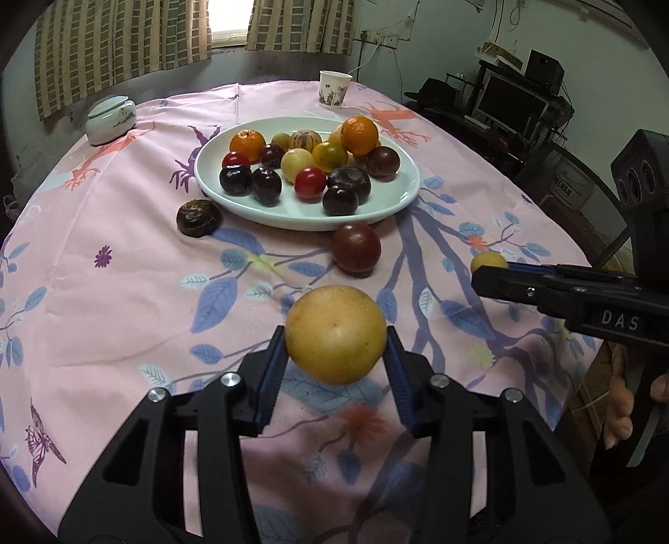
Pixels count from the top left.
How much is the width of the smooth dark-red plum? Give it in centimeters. 3.7
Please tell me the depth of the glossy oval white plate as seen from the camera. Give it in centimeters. 20.2
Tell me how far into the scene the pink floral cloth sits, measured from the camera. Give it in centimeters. 15.8
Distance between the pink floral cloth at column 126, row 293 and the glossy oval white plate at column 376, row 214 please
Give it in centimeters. 21.8
